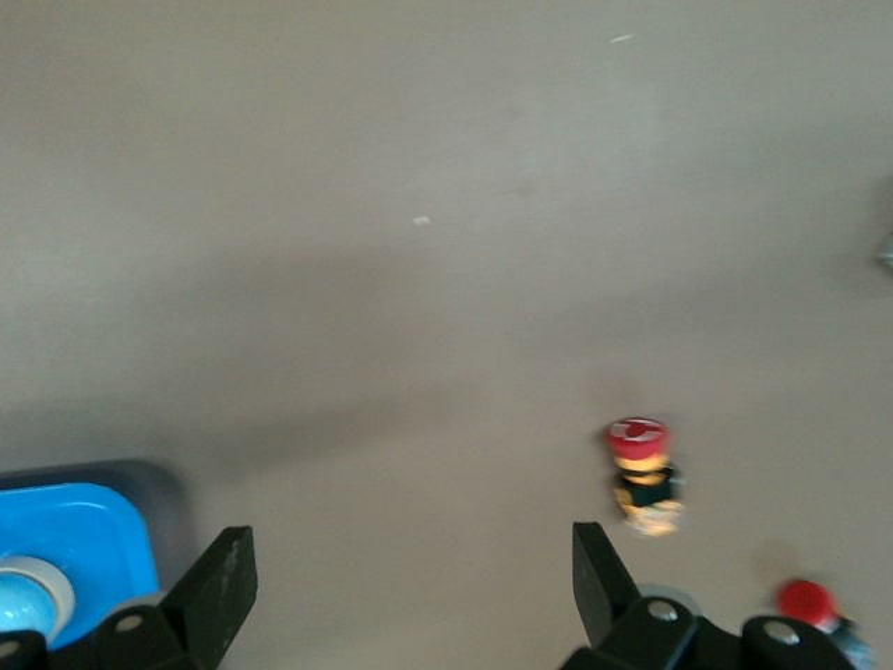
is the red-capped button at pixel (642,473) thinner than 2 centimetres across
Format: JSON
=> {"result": false}
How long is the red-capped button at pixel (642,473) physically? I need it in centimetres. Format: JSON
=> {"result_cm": 8.3}
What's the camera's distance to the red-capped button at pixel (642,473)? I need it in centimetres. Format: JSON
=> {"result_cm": 36.7}
